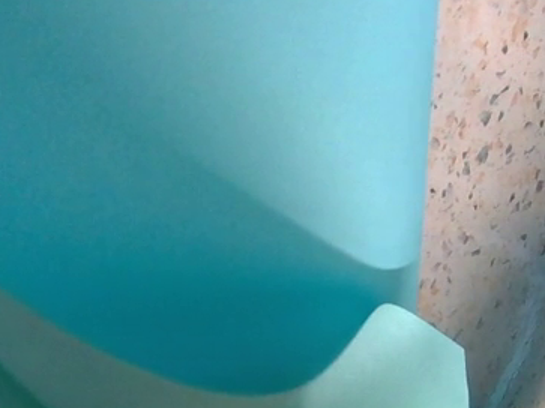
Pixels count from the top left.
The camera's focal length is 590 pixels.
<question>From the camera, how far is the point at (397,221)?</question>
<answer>Approx. 0.093 meters</answer>
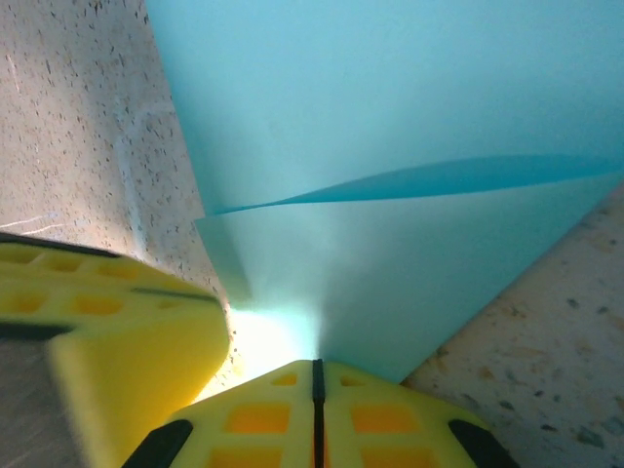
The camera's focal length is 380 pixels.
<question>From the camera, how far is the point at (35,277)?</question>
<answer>Approx. 0.079 meters</answer>
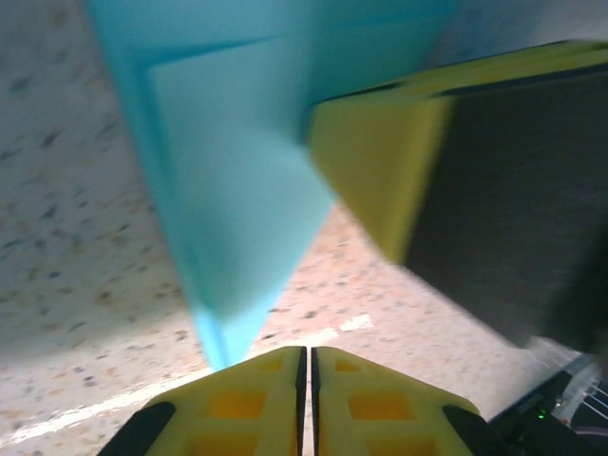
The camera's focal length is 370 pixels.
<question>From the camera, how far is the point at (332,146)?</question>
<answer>Approx. 0.087 meters</answer>
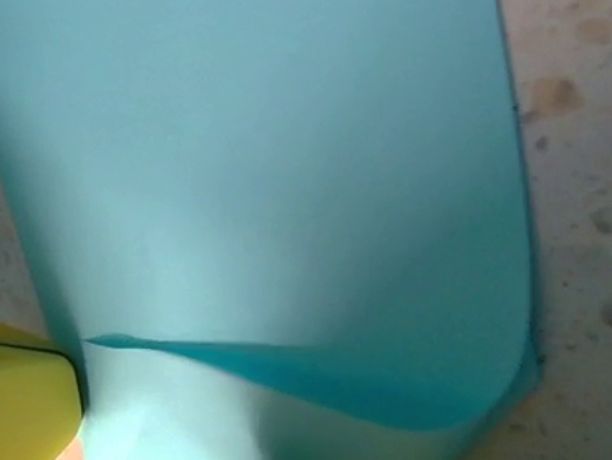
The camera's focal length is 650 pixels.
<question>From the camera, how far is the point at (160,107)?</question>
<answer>Approx. 0.087 meters</answer>
